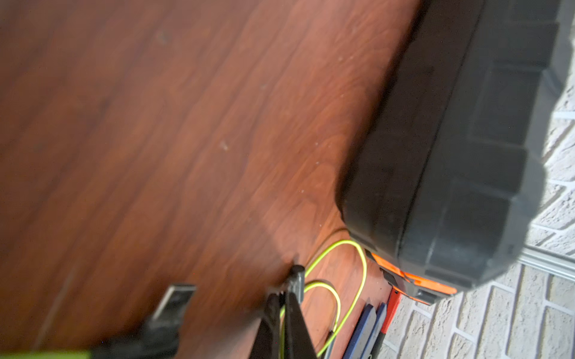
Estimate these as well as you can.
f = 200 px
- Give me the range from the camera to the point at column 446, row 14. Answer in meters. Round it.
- 0.13 meters
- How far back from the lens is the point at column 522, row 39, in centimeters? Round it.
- 10 centimeters
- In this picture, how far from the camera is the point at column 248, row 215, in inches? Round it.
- 3 inches
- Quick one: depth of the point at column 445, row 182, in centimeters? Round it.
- 9 centimeters
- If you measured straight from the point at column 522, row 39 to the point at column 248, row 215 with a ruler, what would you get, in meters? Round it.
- 0.15 meters
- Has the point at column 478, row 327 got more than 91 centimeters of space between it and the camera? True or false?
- false
